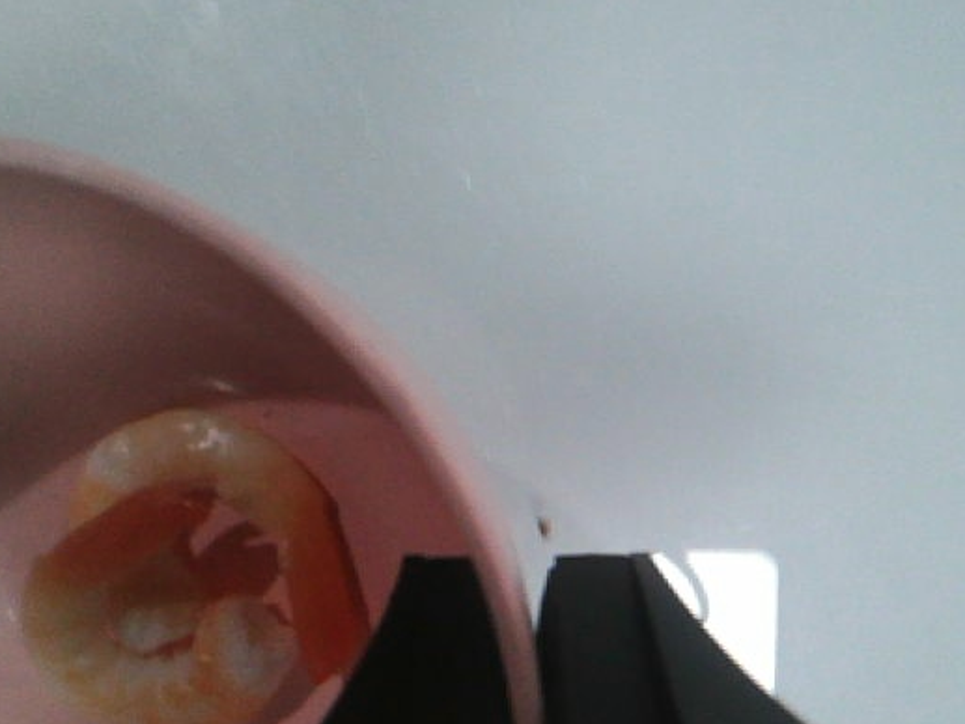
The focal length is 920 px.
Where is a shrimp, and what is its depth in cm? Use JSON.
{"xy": [163, 640], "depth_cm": 16.1}
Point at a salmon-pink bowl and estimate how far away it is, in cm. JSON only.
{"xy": [92, 305], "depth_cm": 14.6}
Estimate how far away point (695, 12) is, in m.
0.19
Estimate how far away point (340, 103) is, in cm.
19.3
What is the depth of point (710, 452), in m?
0.20
